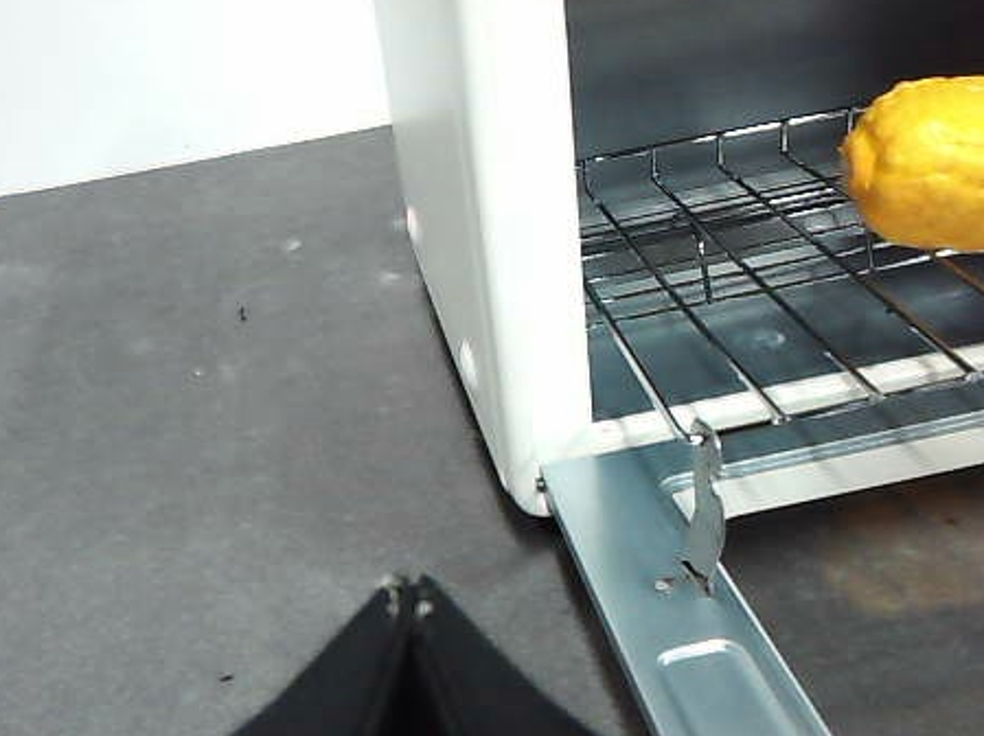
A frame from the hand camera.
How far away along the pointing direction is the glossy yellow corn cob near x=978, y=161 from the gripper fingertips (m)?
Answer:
0.150 m from the fingertips.
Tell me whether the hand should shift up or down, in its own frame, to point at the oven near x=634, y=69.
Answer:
In the end effector's frame, pointing straight at the oven near x=634, y=69 requires the gripper to move up.
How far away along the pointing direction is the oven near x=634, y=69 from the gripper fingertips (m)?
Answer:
0.359 m from the fingertips.
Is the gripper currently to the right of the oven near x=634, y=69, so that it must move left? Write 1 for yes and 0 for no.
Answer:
0
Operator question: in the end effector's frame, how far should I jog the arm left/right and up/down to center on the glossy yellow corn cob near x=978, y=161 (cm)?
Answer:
It's 14.1 cm to the right and 4.2 cm up in the gripper's frame.
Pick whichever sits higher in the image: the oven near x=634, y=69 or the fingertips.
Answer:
In the image, the oven near x=634, y=69 appears higher than the fingertips.
